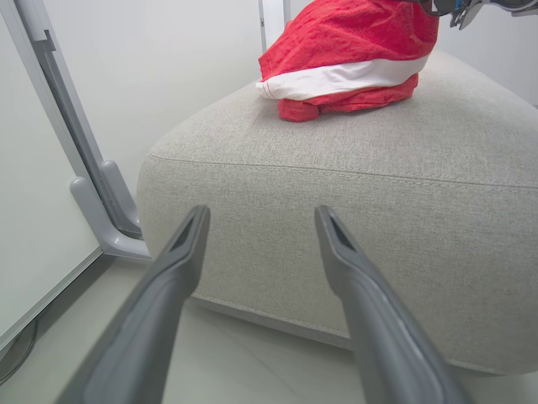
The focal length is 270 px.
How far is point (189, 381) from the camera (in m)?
0.430
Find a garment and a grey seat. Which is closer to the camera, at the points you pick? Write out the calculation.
Garment: at (346, 56), depth ~ 30.2 cm
Grey seat: at (473, 198), depth ~ 23.3 cm
Comparison: 23.3 < 30.2
Answer: grey seat
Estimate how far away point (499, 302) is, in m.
0.244
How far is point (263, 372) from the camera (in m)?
0.434
